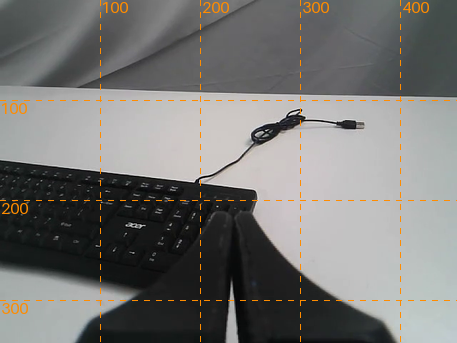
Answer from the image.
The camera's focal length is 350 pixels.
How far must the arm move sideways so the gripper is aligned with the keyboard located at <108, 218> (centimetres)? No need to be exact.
13cm to the left.
